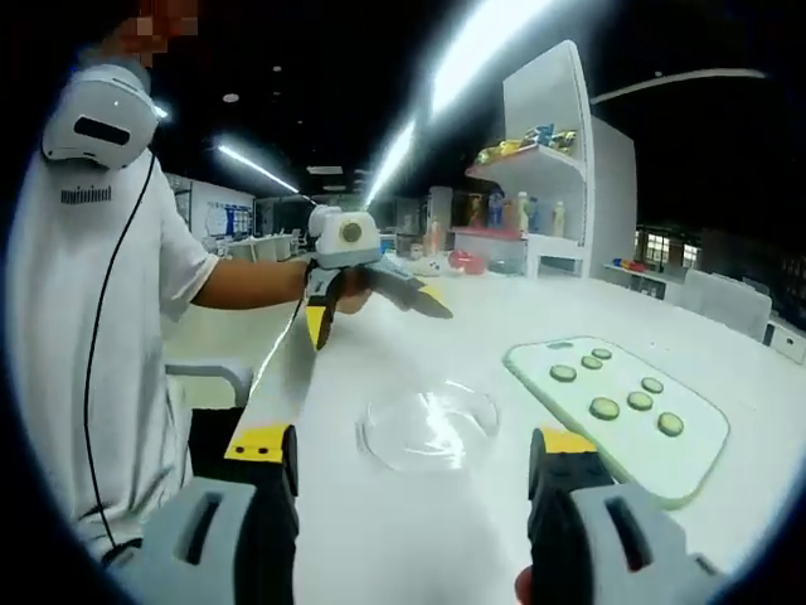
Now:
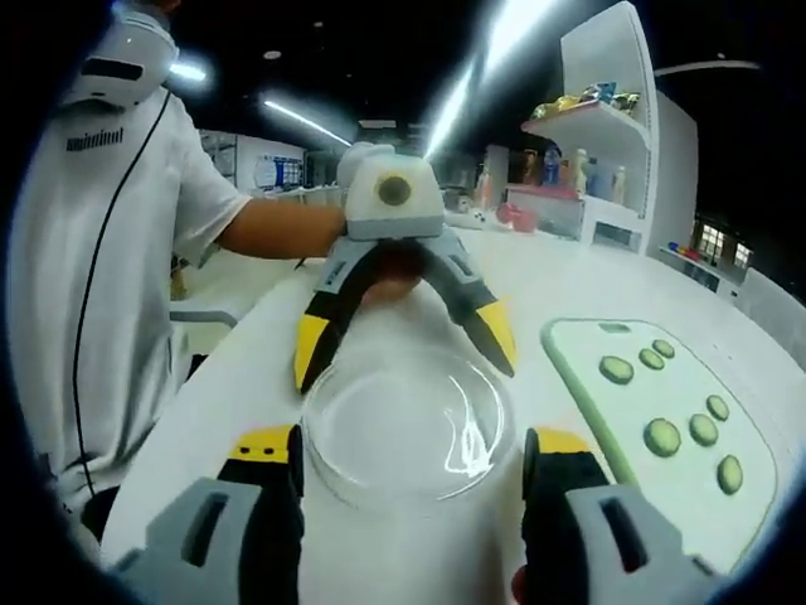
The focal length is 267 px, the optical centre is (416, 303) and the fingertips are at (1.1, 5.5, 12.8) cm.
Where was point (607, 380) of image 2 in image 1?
[556, 380]
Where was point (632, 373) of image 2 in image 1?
[575, 374]
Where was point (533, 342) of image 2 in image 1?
[496, 364]
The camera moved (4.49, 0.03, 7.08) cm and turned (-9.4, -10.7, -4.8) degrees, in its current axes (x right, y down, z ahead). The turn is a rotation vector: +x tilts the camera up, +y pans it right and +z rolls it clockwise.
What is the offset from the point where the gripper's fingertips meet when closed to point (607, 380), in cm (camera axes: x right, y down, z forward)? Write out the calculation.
In image 1: (556, 380)
Lens distortion: large, but it has little effect on this depth
Corrected for the turn = (556, 380) rotated by (9.4, 10.7, 4.8) degrees = (614, 355)
Parallax in y = 355 − 380 = -25 px
Pixels from centre = 355 − 303 = 52 px
Depth = (focal length × move down − pixels from centre × move ahead) / parallax = (267 × 0.03 − 52 × 7.08) / (-25) = (8.01 − 368.16) / (-25) = -360.15 / (-25) = 14.4 cm
Right of the camera ≈ 13.2 cm
Down from the camera ≈ 5.3 cm
From the fingertips = (right, down, depth) − fingertips = (13.2, 5.3, 14.4) − (1.1, 5.5, 12.8) = (12.1, -0.2, 1.6) cm
Between the fingers? no
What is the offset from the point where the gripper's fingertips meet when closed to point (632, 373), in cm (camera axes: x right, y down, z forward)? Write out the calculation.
In image 1: (575, 374)
Lens distortion: large, but it has little effect on this depth
Corrected for the turn = (575, 374) rotated by (9.4, 10.7, 4.8) degrees = (638, 352)
Parallax in y = 352 − 373 = -21 px
Pixels from centre = 352 − 303 = 49 px
Depth = (focal length × move down − pixels from centre × move ahead) / parallax = (267 × 0.03 − 49 × 7.08) / (-21) = (8.01 − 346.92) / (-21) = -338.91 / (-21) = 16.1 cm
Right of the camera ≈ 17.9 cm
Down from the camera ≈ 5.8 cm
From the fingertips = (right, down, depth) − fingertips = (17.9, 5.8, 16.1) − (1.1, 5.5, 12.8) = (16.8, 0.3, 3.3) cm
Between the fingers? no
